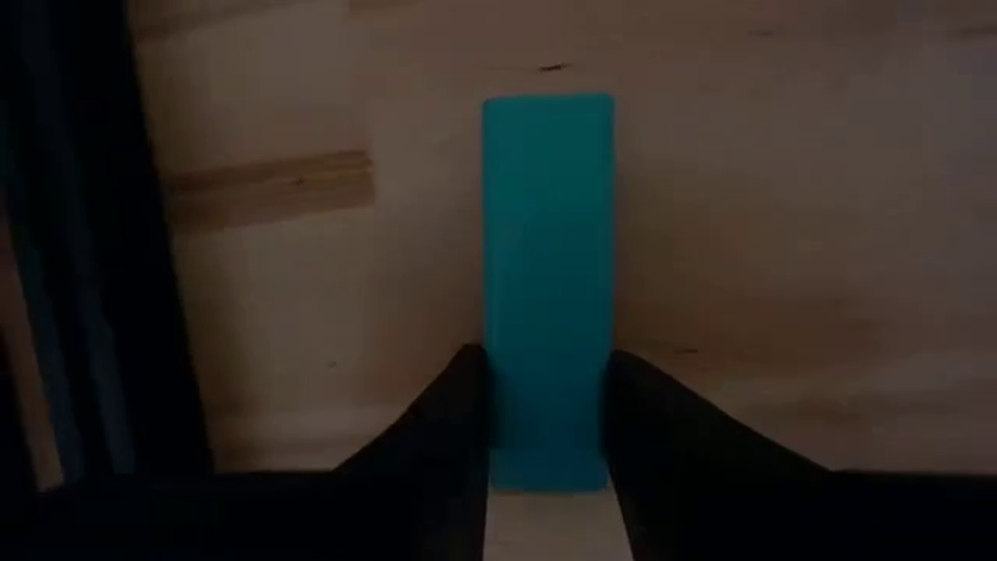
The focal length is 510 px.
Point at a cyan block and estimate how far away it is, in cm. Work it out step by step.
Position in the image: (546, 265)
Opposite edges: (548, 95), (548, 491)
Size in the image = 491 - 95 = 396 px
True size ≈ 6.9 cm
Depth = focal length * true size / size in the image = 510 * 6.9 / 396 = 8.9 cm
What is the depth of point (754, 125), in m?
0.09
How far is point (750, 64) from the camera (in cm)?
9.0
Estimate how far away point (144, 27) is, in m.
0.10
